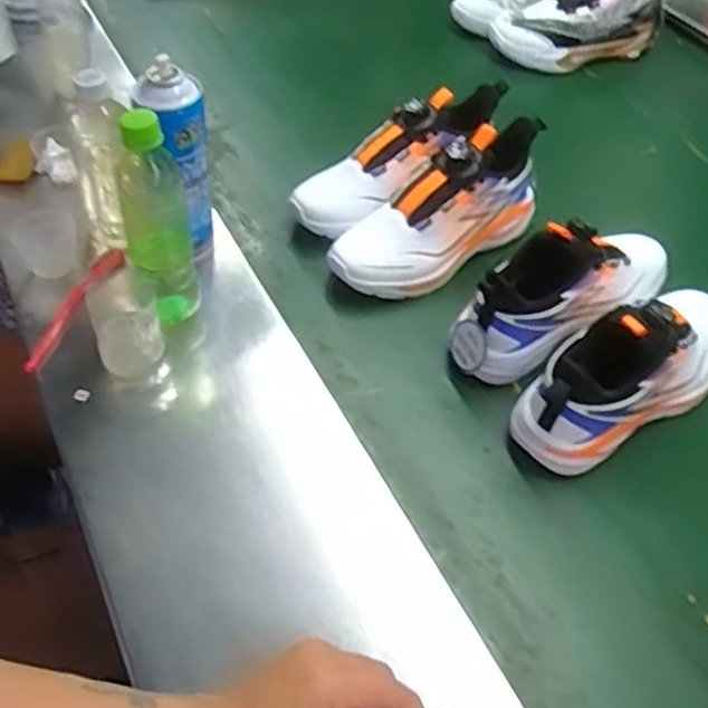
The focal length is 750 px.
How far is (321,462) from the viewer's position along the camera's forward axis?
0.66 meters

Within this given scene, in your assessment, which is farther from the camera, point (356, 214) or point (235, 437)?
point (356, 214)

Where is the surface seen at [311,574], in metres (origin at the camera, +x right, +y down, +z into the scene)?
(-0.033, 0.167, 0.569)

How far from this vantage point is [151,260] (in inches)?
27.64

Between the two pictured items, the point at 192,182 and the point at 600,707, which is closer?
the point at 600,707

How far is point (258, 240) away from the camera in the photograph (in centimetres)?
85.9

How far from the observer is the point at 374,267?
2.548 feet

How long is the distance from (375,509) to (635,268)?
0.36m

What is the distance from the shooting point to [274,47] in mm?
1187

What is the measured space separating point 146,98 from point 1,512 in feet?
2.78

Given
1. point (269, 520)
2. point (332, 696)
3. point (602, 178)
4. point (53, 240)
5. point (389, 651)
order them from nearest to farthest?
point (332, 696)
point (389, 651)
point (269, 520)
point (53, 240)
point (602, 178)

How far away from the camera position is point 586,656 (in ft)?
1.90

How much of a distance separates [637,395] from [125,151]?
458mm

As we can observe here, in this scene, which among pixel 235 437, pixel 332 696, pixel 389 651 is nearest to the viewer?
pixel 332 696

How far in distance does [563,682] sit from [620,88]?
0.85 meters

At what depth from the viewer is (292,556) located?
0.58 meters

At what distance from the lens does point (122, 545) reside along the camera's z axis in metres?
0.58

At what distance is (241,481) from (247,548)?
6.6 centimetres

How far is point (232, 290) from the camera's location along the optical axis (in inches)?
30.22

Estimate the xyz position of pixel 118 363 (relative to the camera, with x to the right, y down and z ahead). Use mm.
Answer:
(-221, 9, 690)

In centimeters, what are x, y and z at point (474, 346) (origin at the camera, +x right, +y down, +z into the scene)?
(10.9, -0.7, 70.6)

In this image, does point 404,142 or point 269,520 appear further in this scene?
point 404,142

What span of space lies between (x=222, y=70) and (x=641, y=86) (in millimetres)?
607
